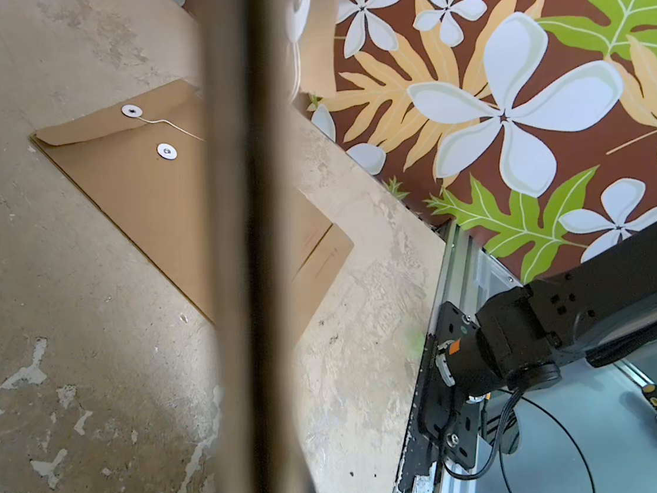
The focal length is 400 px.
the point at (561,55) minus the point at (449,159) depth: -13.5 centimetres.
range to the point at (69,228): 34.2 centimetres.
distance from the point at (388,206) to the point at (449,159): 13.9 centimetres.
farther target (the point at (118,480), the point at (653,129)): The point at (653,129).
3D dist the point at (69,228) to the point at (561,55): 64.9 centimetres.
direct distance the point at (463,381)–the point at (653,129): 41.3 centimetres.
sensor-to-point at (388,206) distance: 67.9 centimetres.
